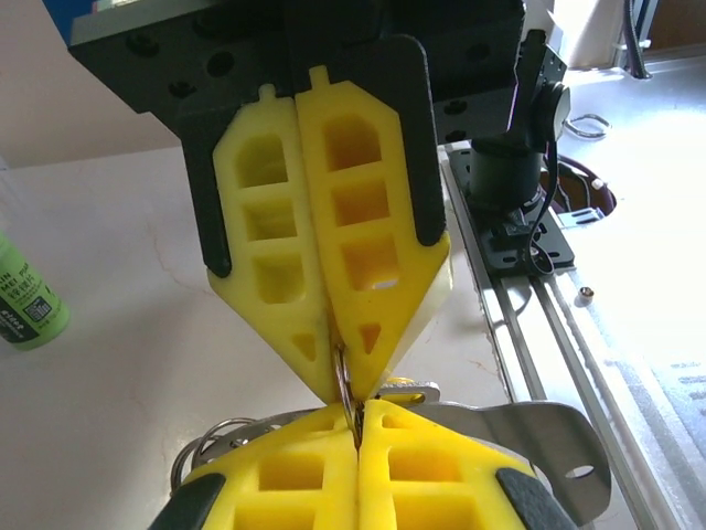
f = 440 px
Prompt: How far off are the gripper fingertips from the green cylinder? (Unit: m)
Response: Approximately 0.367 m

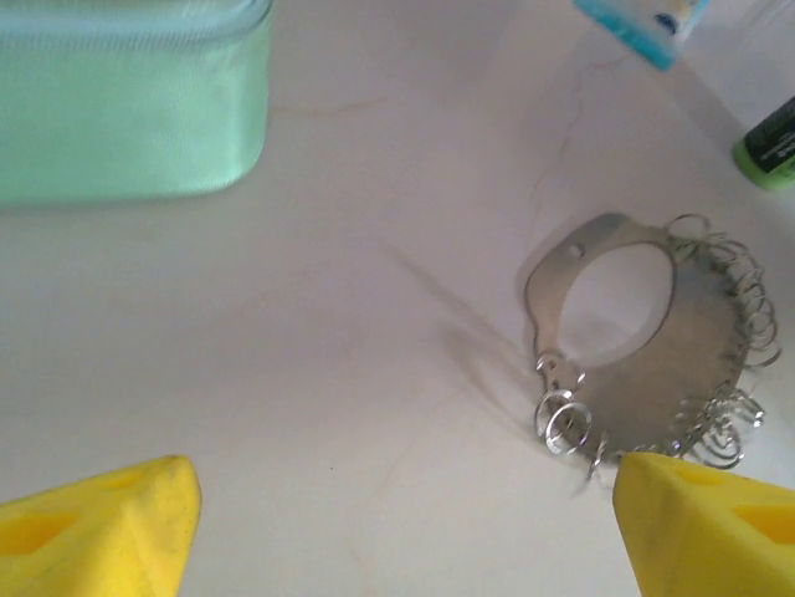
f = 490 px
Prompt: How far off are the gripper fingertips from the blue packet? (Unit: m)
Response: Approximately 0.448 m

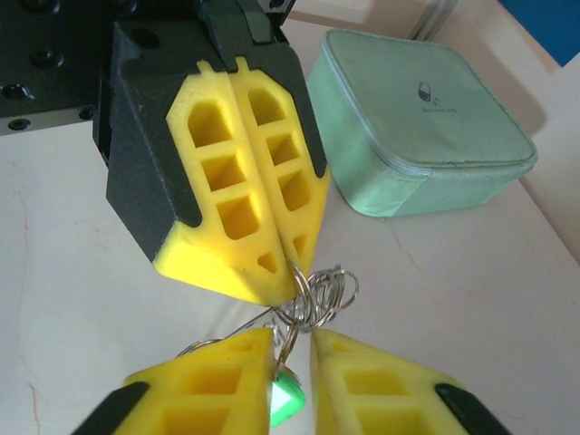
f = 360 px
Prompt: How far off are the gripper fingertips from the mint green case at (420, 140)? (Unit: m)
Response: Approximately 0.332 m

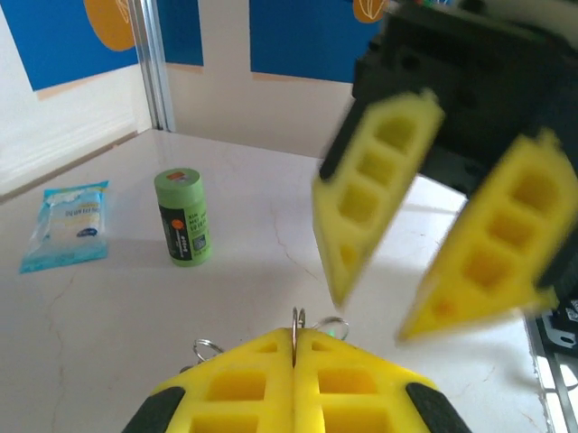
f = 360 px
Prompt: How far off are the gripper fingertips from the green cylinder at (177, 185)? (Unit: m)
Response: Approximately 0.308 m

